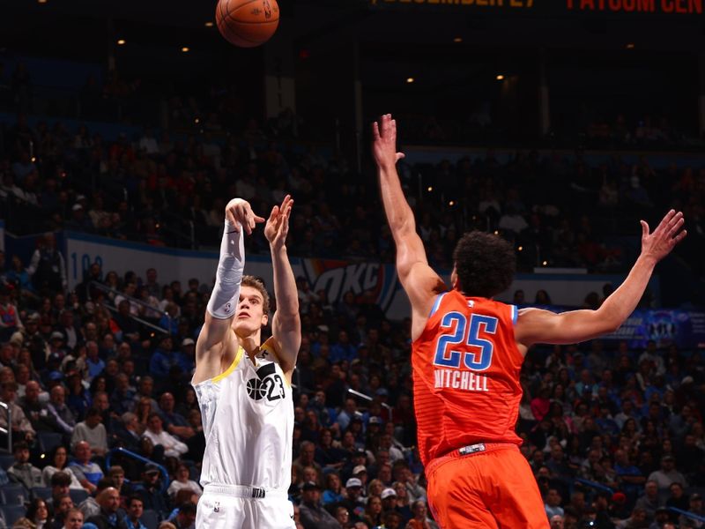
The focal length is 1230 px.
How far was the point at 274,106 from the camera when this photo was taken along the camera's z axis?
94.6ft

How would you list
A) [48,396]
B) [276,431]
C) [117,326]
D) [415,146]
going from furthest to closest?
[415,146] → [117,326] → [48,396] → [276,431]

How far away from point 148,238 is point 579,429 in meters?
8.20

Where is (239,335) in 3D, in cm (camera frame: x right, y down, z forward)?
(-62, 39, 671)

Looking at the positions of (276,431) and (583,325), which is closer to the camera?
(583,325)

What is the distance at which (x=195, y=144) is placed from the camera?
24312mm

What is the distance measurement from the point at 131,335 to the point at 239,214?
11877 millimetres

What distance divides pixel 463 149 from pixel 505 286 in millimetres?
23428

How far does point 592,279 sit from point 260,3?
1614 centimetres

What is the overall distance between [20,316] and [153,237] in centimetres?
534

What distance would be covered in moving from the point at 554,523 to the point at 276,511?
9.23m

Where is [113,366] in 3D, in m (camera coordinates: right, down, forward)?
(-3.02, 1.29, 15.49)

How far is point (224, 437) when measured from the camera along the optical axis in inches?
255

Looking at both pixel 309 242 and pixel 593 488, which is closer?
pixel 593 488

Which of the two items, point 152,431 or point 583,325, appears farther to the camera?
point 152,431

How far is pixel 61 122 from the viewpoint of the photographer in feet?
77.3

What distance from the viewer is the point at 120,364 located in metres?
16.3

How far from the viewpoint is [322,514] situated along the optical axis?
1417 centimetres

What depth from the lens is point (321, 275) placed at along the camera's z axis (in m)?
23.4

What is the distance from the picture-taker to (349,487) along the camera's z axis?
15023 mm

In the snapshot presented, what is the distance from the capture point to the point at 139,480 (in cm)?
1423

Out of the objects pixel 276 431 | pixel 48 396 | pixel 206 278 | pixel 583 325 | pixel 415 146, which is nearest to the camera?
pixel 583 325

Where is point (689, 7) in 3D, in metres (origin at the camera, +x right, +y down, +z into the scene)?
(6.84, -5.21, 24.86)
